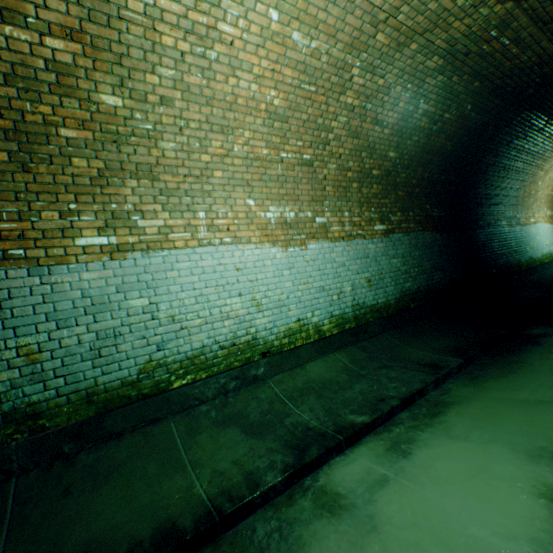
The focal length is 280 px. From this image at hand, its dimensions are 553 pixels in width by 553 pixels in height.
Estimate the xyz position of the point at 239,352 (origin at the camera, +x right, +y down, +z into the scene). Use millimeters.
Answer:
(-498, 1038, 3752)

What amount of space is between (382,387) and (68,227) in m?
4.07

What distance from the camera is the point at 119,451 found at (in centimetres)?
261

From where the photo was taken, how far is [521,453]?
2162 mm

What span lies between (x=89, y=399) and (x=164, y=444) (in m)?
0.90

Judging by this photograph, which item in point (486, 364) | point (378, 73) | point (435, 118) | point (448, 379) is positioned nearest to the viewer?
point (448, 379)

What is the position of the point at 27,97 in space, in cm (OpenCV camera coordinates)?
(-234, -168, 260)

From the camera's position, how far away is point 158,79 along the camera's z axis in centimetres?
306

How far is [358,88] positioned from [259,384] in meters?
4.69

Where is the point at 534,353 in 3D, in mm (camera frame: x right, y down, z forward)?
(3775, 1132, 4047)

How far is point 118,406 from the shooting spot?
9.64 ft

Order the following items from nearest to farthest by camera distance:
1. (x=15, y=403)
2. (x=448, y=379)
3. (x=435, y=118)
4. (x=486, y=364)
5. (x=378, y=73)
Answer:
(x=15, y=403), (x=448, y=379), (x=486, y=364), (x=378, y=73), (x=435, y=118)

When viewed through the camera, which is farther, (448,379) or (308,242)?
(308,242)

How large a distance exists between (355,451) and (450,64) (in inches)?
238

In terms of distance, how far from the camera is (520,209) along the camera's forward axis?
10.6 m

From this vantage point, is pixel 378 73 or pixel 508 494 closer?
pixel 508 494

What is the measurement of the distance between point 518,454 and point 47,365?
4.18 metres

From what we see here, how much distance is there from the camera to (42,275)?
9.01ft

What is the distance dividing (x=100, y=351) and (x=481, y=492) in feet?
11.4

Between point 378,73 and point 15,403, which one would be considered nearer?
point 15,403

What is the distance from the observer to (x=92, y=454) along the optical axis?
2549 mm

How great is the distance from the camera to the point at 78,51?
2631 mm

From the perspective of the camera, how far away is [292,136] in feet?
14.0
